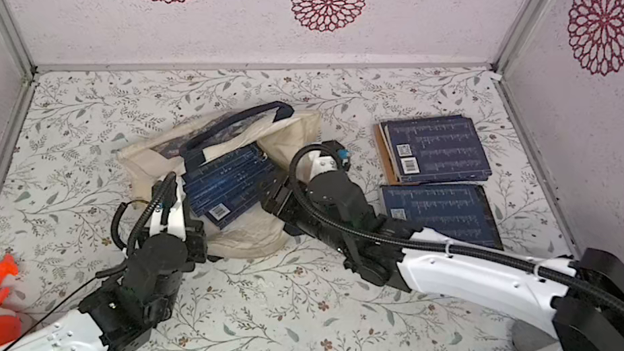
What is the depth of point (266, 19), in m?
1.19
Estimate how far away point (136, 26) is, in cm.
119.0
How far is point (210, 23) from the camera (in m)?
1.18
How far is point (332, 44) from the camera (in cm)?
124.8
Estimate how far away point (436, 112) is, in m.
1.16
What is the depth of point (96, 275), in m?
0.69
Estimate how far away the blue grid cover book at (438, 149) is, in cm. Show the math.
Opposite edges: (392, 151), (484, 147)
True size: about 18.9 cm
Size in the image = sqrt((484 - 392)^2 + (151 - 147)^2) = 92 px
Focal length: about 500 px
Distance = focal length * true size / size in the image = 500 * 18.9 / 92 = 102.7 cm
